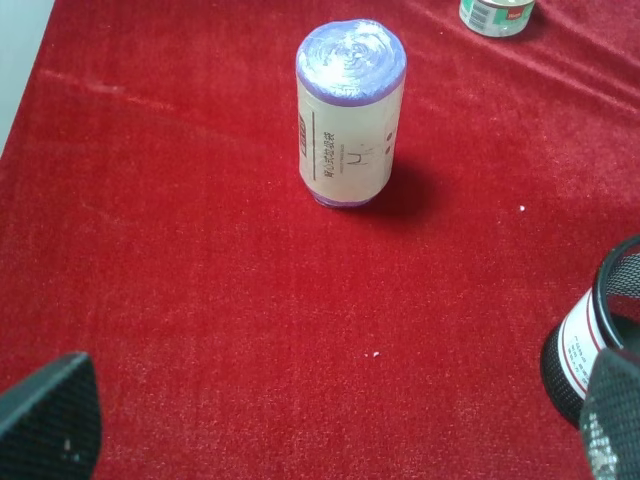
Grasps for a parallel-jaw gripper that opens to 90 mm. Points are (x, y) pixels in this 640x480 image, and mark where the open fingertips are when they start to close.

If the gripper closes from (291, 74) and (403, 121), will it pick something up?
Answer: Yes

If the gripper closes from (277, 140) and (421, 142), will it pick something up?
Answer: No

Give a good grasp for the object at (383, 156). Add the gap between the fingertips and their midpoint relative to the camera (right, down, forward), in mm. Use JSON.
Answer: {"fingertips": [[279, 88], [418, 98]], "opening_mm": 86, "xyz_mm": [15, -93, 377]}

